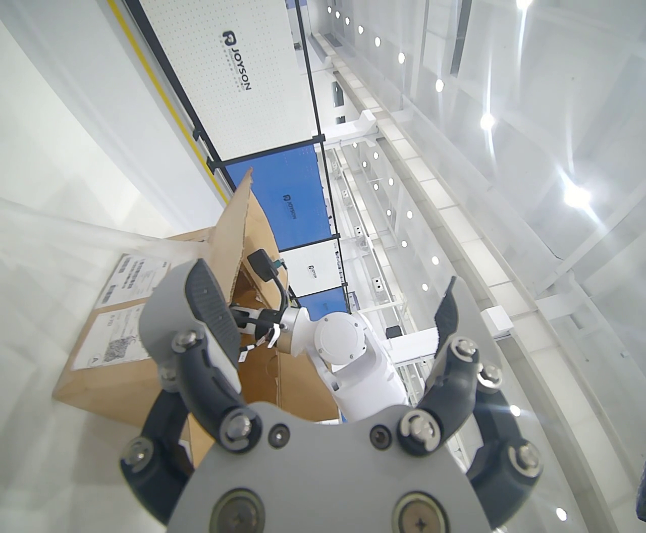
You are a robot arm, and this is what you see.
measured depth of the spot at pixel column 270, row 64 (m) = 1.81
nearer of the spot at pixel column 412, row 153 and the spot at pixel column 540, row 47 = spot at pixel column 540, row 47
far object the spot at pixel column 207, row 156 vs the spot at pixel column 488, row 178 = spot at pixel column 488, row 178
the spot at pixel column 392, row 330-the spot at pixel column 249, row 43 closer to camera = spot at pixel column 249, row 43
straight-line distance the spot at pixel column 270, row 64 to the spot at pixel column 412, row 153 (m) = 5.18
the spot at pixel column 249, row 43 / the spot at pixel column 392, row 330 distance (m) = 5.87
